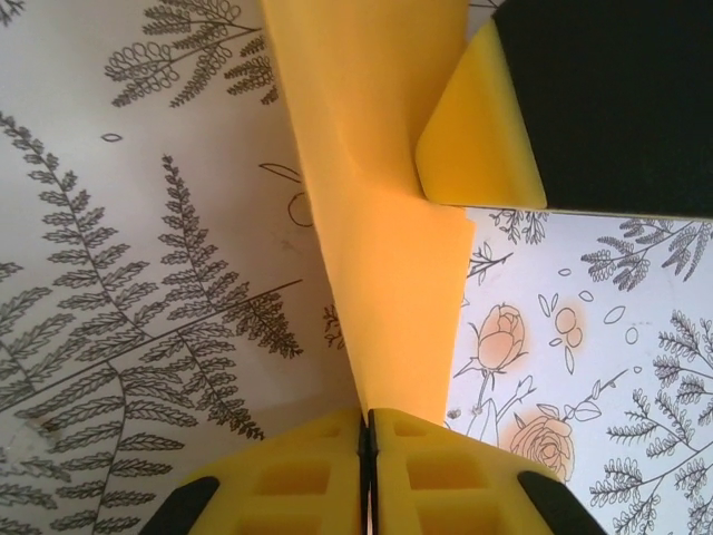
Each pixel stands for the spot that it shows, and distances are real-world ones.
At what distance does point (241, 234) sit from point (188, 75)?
1.36 inches

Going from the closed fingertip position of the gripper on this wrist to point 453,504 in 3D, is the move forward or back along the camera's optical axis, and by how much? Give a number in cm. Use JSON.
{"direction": "back", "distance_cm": 3.7}

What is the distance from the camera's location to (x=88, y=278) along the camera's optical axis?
8.1cm

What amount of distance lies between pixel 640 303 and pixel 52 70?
17.5 centimetres

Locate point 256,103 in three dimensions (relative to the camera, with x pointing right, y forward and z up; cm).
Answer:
(-2.3, 9.5, 3.6)

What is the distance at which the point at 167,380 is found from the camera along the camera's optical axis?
3.38 inches

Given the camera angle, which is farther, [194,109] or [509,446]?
[509,446]

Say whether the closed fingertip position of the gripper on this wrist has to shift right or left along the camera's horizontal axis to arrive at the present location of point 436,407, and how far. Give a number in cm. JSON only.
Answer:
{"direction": "right", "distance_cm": 1.8}

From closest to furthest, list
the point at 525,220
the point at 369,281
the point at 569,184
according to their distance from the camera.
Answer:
the point at 569,184
the point at 369,281
the point at 525,220

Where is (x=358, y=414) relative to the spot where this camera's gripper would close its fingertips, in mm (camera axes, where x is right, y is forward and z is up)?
(-2, -9, 6)

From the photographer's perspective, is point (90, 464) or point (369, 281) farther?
point (369, 281)

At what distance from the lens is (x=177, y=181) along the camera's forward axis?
88mm

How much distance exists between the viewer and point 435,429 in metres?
0.078

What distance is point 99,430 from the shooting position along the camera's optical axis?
0.264 feet

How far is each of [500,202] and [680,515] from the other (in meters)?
0.150

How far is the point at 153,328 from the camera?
85 mm

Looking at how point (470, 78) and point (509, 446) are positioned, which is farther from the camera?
point (509, 446)

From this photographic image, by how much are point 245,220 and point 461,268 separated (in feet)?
0.190

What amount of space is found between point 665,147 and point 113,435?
0.343 feet

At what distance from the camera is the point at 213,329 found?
90 mm

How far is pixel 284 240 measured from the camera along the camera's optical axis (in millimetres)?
97

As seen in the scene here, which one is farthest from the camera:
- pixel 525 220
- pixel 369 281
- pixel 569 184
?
pixel 525 220

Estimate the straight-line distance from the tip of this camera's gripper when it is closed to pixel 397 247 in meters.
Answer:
0.042

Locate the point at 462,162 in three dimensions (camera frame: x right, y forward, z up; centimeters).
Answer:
(2.1, 9.0, 2.2)

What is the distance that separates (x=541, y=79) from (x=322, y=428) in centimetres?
7.1

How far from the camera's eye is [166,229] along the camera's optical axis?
8.7 centimetres

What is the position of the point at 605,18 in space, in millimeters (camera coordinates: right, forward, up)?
(36, 63, 37)
